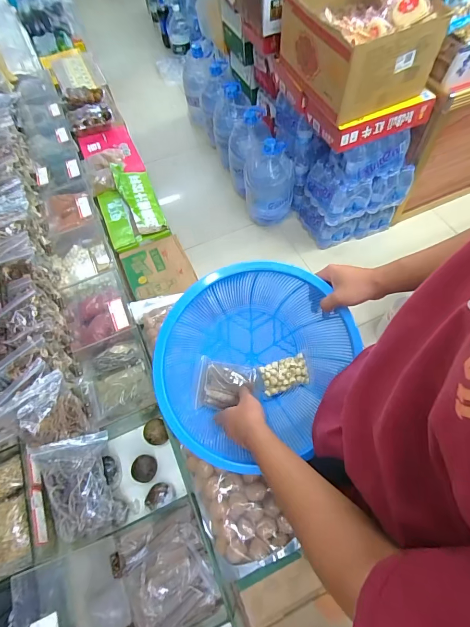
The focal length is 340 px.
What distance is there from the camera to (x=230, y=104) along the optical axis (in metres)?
1.69

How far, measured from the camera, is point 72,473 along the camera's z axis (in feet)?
2.05

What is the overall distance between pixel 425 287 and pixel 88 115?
134.7 centimetres

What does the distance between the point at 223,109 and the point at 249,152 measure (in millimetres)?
316

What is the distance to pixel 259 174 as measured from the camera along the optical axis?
155.4 cm

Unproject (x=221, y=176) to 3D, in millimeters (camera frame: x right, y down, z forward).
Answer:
(-96, -962, 2407)

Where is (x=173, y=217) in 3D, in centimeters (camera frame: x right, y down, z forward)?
(-45.4, -70.5, 252.3)

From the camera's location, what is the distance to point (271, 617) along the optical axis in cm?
59.3

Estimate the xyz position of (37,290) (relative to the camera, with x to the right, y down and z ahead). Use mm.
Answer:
(-454, -53, 790)

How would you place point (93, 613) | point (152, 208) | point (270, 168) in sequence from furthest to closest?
point (270, 168) > point (152, 208) > point (93, 613)

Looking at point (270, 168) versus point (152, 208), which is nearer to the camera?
point (152, 208)

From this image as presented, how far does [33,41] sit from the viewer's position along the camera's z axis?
5.719 feet

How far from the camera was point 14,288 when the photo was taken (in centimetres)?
78.1

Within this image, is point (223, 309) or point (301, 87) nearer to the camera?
point (223, 309)

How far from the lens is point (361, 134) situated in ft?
4.01

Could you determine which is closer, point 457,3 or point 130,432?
point 130,432

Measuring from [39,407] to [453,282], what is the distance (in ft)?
2.25

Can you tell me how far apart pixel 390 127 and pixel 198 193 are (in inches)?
58.35

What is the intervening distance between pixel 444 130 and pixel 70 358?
1.58 meters

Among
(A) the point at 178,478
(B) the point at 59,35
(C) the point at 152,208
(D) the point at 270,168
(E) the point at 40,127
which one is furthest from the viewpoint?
(B) the point at 59,35

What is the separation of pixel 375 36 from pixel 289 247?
0.94 m

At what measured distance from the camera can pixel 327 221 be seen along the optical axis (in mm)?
1568

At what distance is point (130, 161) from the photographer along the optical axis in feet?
3.89
